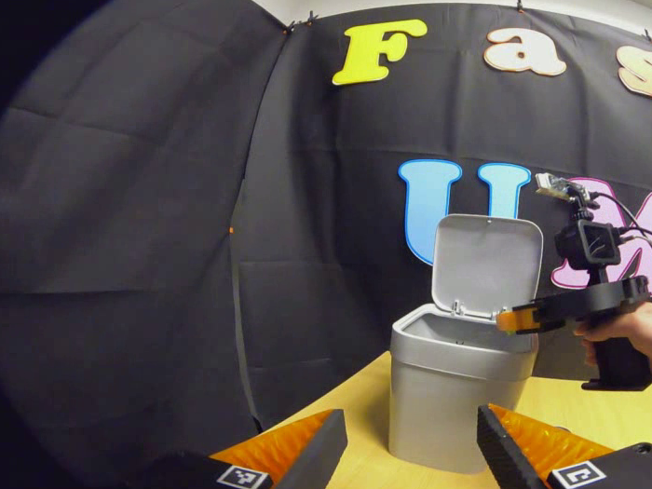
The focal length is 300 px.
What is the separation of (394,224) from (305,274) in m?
0.32

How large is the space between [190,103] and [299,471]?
2.785 feet

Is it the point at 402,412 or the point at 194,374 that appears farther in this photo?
the point at 194,374

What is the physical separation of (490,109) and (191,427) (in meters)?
1.33

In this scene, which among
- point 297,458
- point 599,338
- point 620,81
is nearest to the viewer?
point 297,458

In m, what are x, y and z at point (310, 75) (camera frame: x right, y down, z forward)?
(-0.093, -0.606, 0.820)

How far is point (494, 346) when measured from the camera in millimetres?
460

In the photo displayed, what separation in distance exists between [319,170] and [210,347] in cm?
65.3

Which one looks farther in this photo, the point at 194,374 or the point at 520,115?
the point at 194,374

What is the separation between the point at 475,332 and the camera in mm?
479

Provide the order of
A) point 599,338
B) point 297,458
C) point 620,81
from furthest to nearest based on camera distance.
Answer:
point 620,81, point 599,338, point 297,458

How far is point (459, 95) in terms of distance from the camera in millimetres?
634

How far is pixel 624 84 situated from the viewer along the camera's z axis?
371 mm

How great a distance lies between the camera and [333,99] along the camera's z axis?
801mm

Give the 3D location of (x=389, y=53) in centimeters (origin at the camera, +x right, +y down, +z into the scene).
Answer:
(13.5, -65.8, 71.7)

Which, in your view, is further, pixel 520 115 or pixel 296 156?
pixel 296 156

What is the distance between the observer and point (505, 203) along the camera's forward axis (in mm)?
603

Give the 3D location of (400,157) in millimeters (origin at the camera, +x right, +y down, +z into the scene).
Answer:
(182, -257, 724)

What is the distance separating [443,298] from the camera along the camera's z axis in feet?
1.72

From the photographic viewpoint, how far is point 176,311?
2.324 ft

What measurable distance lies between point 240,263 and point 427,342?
636 mm

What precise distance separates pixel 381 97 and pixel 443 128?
0.21 m

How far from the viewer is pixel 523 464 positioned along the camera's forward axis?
2.27 inches
